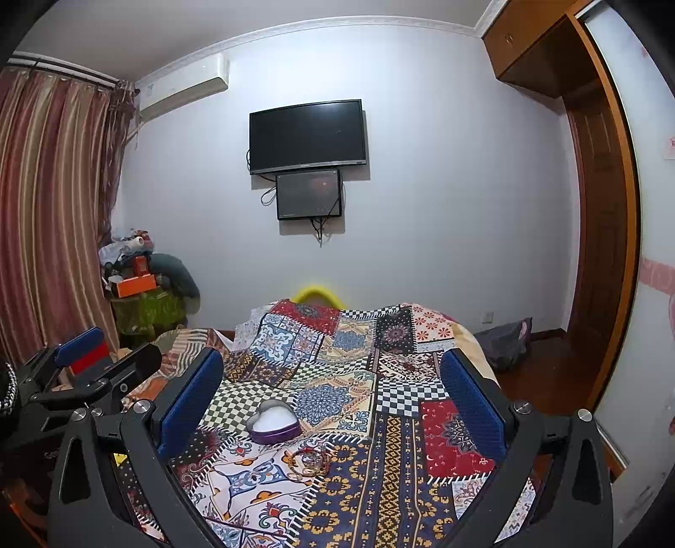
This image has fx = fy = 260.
Work out how far the spot at pixel (261, 191) is from the camera's viewpoint. -> 1.58 meters.
Using depth, how far is the spot at pixel (261, 191) from the spot at pixel (450, 106)? -> 1.39 meters.
Tell me the distance from the camera to the spot at pixel (450, 106). -> 1.31 meters.
